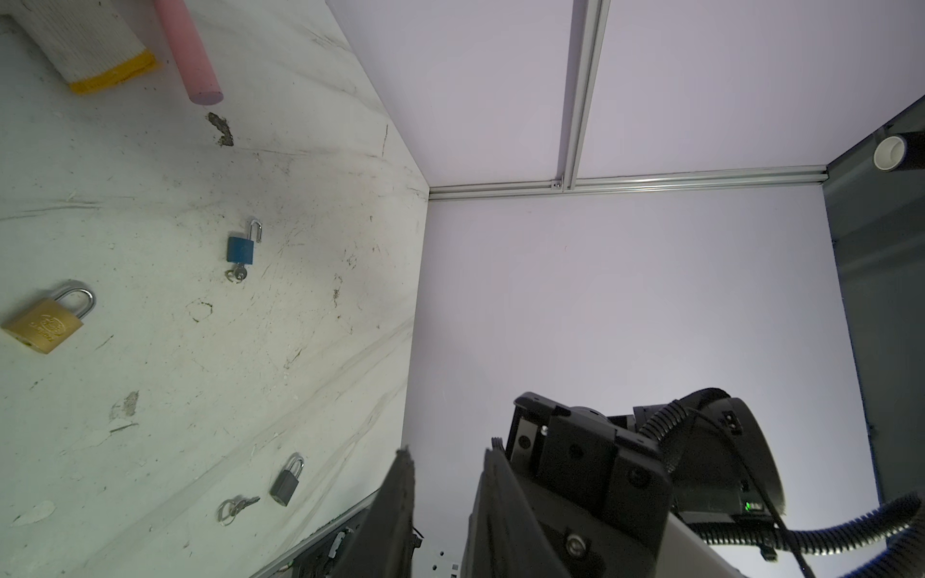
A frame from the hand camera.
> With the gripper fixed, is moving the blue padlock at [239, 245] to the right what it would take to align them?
Yes
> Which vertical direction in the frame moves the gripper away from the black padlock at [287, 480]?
Up
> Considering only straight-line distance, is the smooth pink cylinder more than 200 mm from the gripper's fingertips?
Yes
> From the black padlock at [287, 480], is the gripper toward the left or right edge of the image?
Right
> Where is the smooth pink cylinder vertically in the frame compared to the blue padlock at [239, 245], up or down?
Up
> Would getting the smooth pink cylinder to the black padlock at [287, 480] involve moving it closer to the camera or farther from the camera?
Farther
